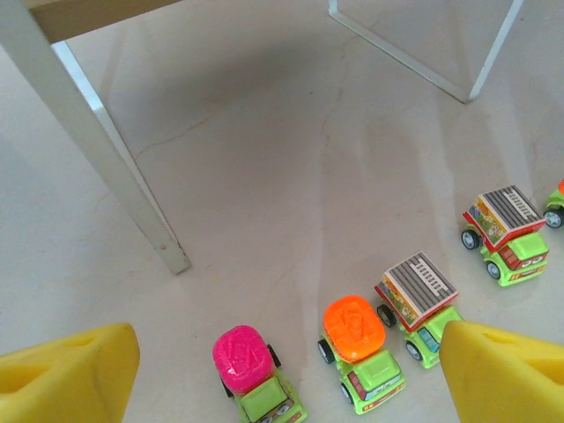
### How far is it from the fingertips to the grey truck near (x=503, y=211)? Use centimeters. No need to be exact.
17 cm from the fingertips.

